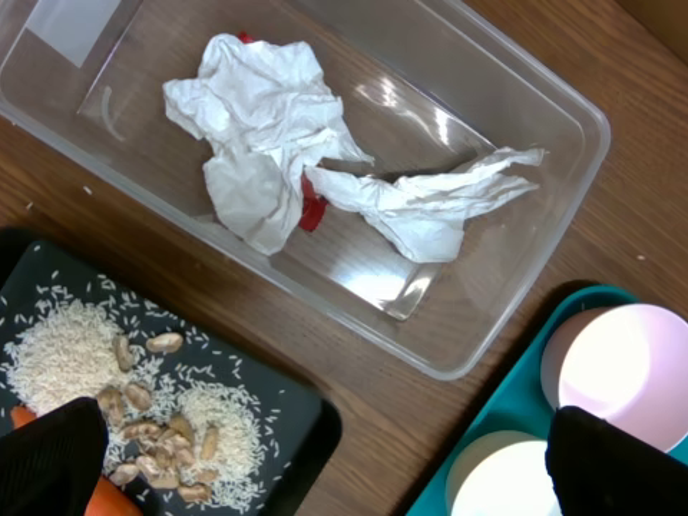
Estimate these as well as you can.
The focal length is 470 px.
Q: What depth would a depth sensor at the camera report for the spot at pixel (199, 277)?
[a] 101 millimetres [b] 186 millimetres [c] 345 millimetres [d] 637 millimetres
A: [c] 345 millimetres
Q: Could you estimate how far the spot at pixel (589, 232) is from the camera?
[a] 388 millimetres [b] 827 millimetres
A: [a] 388 millimetres
Q: how much deeper in the frame is the spot at pixel (588, 202) than the spot at pixel (660, 470)
[a] 318 millimetres [b] 159 millimetres
A: [a] 318 millimetres
Q: Could you work out the distance between the spot at pixel (660, 470) and the spot at pixel (588, 202)?
[a] 361 millimetres [b] 220 millimetres [c] 593 millimetres [d] 134 millimetres
A: [a] 361 millimetres
Q: Can you tell if the spot at pixel (191, 480) is more than 200 millimetres away from the camera?
[a] Yes [b] No
A: [a] Yes
Q: Estimate how far from the lens the spot at pixel (258, 394) is.
[a] 539 millimetres [b] 151 millimetres [c] 231 millimetres [d] 353 millimetres
A: [d] 353 millimetres
Q: Using depth, how far is the spot at pixel (191, 480) from the spot at pixel (589, 232)?
[a] 243 millimetres [b] 372 millimetres
A: [b] 372 millimetres
Q: Estimate the camera's range to the spot at pixel (655, 389).
[a] 740 millimetres [b] 379 millimetres
A: [b] 379 millimetres
